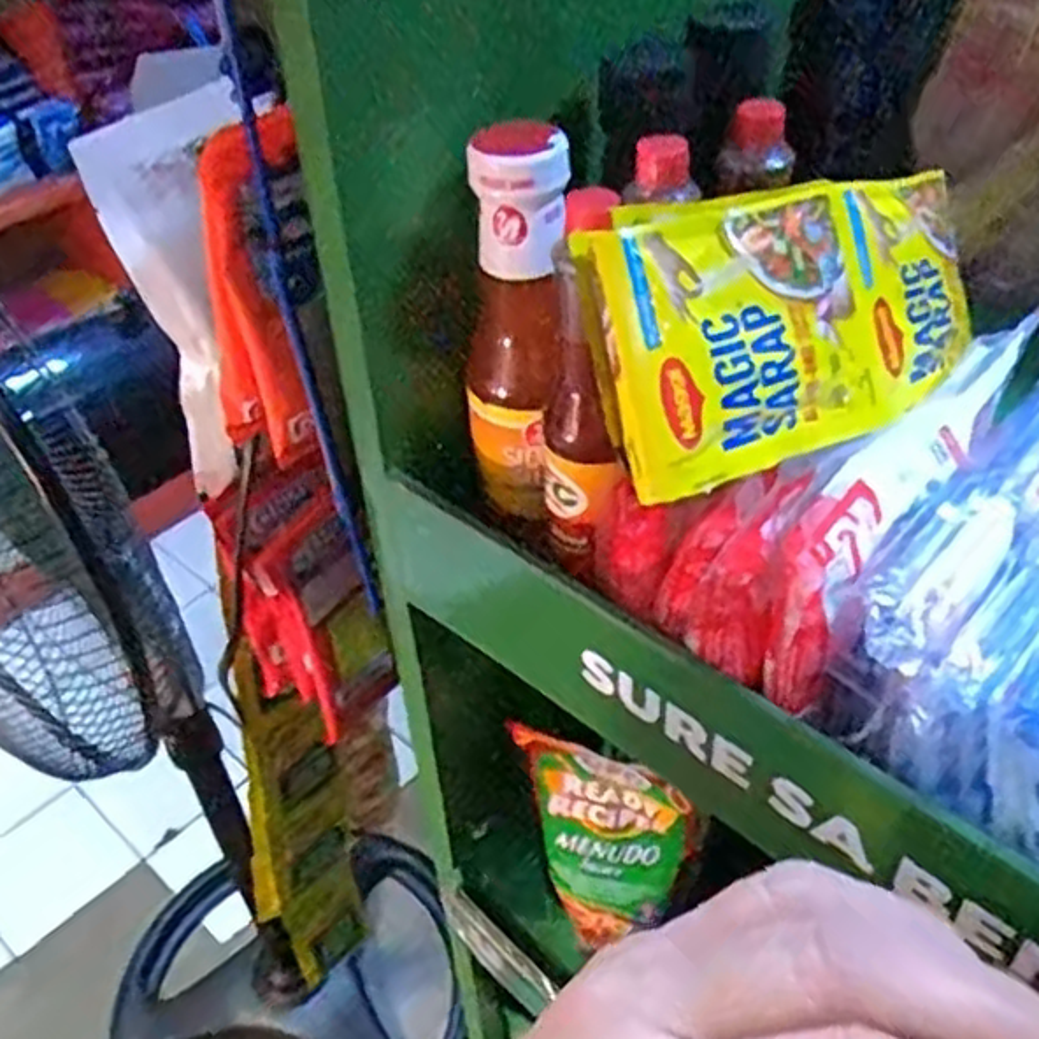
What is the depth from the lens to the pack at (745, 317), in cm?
29.7
